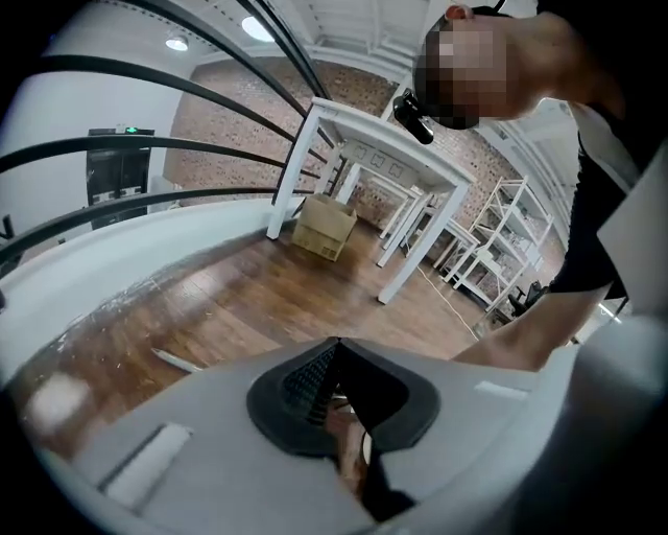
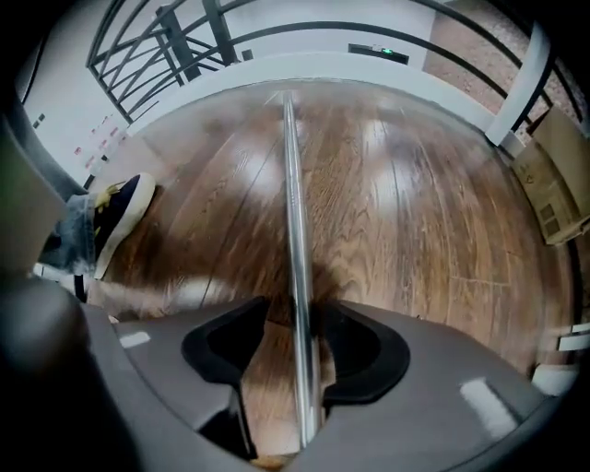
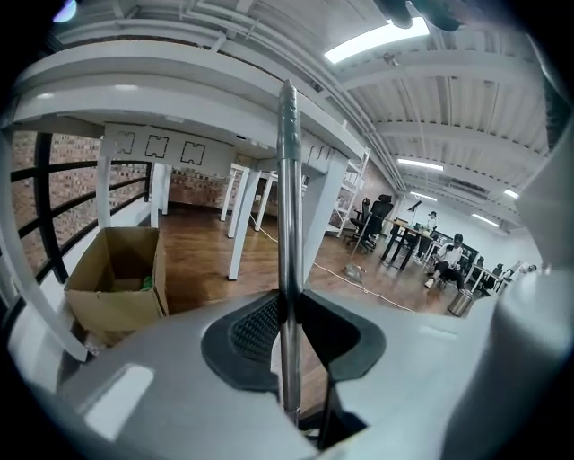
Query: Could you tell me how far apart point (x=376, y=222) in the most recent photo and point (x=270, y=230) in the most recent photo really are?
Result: Straight line: 1.824 metres.
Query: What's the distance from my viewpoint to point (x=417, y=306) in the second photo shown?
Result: 0.084 metres from the camera.
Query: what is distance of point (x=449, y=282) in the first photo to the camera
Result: Somewhere near 2.013 metres.
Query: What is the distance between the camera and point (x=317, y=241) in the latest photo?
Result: Its depth is about 0.278 metres.
